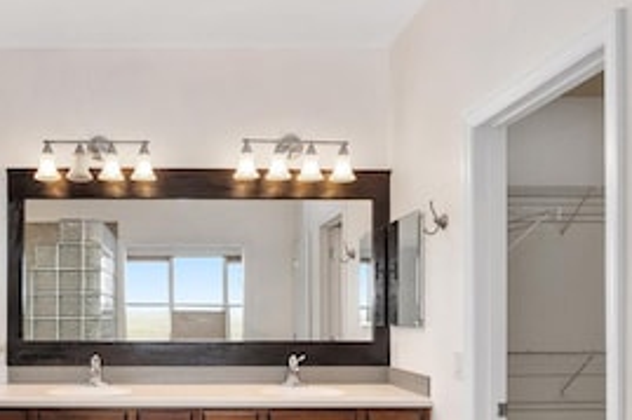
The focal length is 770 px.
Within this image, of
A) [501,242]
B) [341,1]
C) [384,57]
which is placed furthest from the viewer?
[384,57]

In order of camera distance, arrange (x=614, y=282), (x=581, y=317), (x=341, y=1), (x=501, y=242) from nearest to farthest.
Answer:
(x=614, y=282)
(x=501, y=242)
(x=341, y=1)
(x=581, y=317)

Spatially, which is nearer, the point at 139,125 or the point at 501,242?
the point at 501,242

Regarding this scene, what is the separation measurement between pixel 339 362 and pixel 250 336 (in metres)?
0.49

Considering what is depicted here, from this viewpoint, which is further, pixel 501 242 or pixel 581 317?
pixel 581 317

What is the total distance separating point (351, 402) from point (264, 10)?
1.84 meters

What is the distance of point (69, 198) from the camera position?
158 inches

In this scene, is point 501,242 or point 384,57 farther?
point 384,57

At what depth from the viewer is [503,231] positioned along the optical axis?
307cm

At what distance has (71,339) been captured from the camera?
3891 millimetres

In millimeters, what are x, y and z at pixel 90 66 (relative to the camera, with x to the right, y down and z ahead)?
(-1203, -760, 4071)

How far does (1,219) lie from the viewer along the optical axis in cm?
394

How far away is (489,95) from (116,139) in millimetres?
2027

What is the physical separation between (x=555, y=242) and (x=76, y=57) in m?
3.14

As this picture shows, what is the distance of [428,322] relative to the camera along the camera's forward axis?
3.53 metres

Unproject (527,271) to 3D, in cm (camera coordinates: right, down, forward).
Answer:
(130, 41, 514)

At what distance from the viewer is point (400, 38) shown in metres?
4.12

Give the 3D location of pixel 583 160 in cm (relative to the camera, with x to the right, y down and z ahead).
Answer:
(162, -28, 519)

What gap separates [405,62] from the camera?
405 centimetres

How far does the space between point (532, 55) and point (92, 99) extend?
2.34 meters

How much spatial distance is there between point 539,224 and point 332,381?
1.85 meters

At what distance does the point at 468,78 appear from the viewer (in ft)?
10.3

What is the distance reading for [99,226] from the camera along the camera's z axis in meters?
4.02
